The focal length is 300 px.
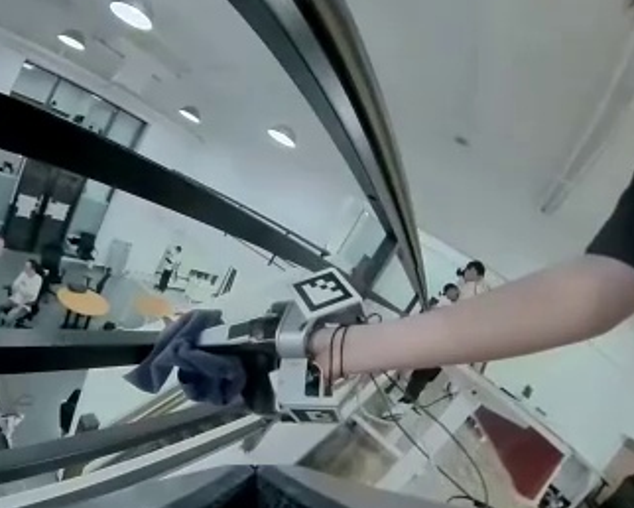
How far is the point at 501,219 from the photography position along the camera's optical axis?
5.056 metres

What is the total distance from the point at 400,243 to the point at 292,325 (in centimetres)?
70.5

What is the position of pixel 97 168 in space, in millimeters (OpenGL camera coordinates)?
(-151, 69, -177)

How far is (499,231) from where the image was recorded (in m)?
5.061

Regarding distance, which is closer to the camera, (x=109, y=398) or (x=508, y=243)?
(x=109, y=398)

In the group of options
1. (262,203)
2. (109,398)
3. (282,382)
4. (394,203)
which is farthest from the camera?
(262,203)

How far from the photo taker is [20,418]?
7.412ft

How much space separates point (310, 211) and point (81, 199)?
6.437 m

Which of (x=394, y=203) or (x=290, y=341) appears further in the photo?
(x=394, y=203)

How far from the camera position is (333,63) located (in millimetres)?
311

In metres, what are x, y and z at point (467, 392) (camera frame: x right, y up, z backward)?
(0.510, -0.428, -0.883)

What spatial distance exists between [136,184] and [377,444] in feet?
7.367

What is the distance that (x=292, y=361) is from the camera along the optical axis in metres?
0.299

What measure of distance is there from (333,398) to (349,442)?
184.2 centimetres

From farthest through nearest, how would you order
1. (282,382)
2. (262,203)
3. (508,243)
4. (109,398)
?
(262,203), (508,243), (109,398), (282,382)

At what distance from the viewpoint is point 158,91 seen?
6.537m

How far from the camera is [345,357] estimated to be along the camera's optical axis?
0.310m

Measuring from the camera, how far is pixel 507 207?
16.438 feet

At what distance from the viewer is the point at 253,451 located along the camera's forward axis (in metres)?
0.945

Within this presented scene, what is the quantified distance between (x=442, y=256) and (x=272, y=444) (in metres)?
5.250

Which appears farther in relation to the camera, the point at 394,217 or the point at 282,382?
the point at 394,217

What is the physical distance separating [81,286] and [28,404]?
2.888 m

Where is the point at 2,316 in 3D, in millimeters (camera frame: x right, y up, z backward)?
(-4971, -754, -3071)
